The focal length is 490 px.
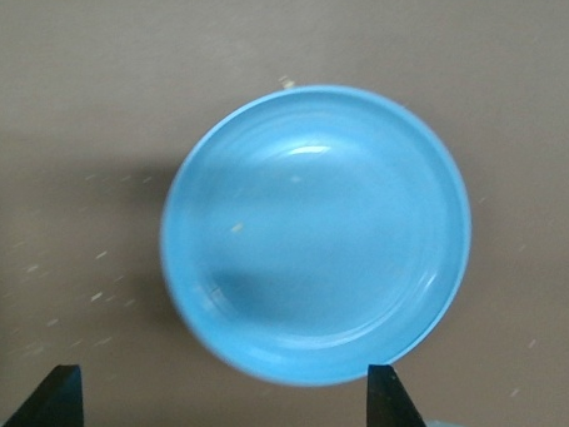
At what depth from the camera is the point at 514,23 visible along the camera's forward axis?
0.328m

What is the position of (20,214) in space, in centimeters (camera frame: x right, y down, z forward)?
(-17.8, 0.1, 31.6)

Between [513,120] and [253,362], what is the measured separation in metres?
0.246

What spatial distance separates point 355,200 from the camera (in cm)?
33.4

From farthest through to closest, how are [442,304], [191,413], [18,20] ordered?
[191,413], [442,304], [18,20]

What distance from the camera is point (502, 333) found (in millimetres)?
378

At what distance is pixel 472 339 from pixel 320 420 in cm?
12.9

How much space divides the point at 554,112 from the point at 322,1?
0.181 meters

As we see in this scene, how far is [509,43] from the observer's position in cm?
33.1

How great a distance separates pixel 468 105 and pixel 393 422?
0.877ft

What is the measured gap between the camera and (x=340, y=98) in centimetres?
30.5

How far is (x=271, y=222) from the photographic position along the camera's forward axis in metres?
0.330

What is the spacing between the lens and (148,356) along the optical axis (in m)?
0.349

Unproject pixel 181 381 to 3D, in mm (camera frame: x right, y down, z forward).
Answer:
(-75, 123, 356)

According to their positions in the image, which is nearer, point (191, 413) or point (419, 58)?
point (419, 58)

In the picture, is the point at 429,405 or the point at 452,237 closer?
the point at 452,237

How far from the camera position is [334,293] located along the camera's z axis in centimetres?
34.6
